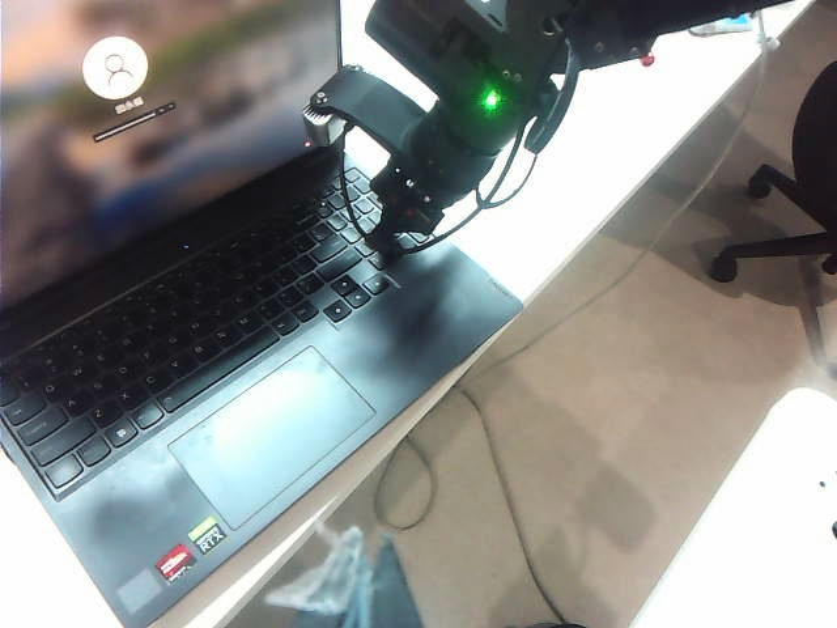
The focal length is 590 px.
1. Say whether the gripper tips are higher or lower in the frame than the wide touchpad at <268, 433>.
Lower
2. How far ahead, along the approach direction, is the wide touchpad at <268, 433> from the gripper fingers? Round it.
26 cm
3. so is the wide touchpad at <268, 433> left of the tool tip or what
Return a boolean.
True
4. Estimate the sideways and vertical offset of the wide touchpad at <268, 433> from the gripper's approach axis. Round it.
Left 11 cm, down 19 cm
